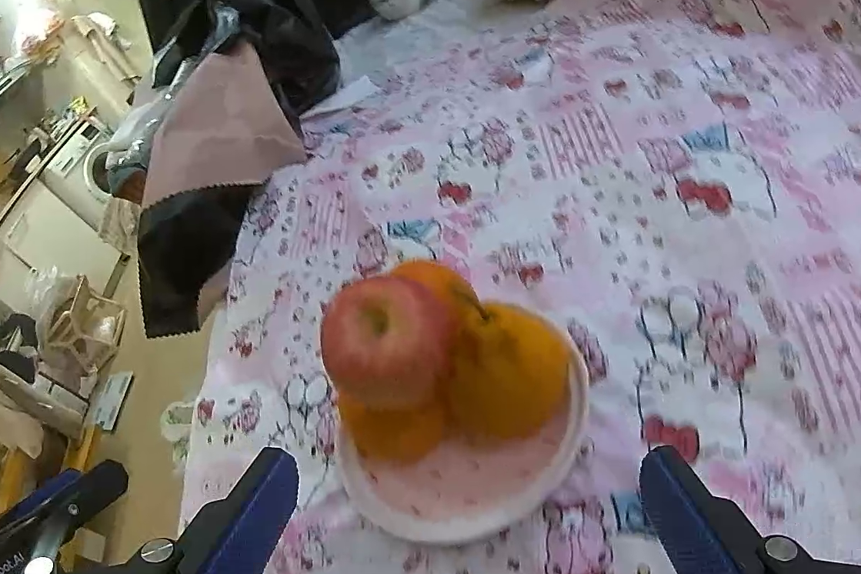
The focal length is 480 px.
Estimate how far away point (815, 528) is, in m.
0.206
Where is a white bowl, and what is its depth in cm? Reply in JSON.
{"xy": [532, 465], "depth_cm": 31.6}
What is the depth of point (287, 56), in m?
0.681
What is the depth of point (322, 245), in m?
0.550
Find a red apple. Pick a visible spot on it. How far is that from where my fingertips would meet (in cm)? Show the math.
Where the fingertips would meet: pixel (472, 453), depth ≈ 12.9 cm
Red apple: pixel (386, 334), depth ≈ 26.3 cm
Ahead = object depth - fingertip depth = 26.3 - 12.9 = 13.4 cm
Right of the fingertips ≈ -4.7 cm
Down from the fingertips ≈ -3.0 cm
Total distance = sqrt(ahead^2 + right^2 + down^2) = sqrt(13.4^2 + (-4.7)^2 + (-3.0)^2) = 14.5 cm
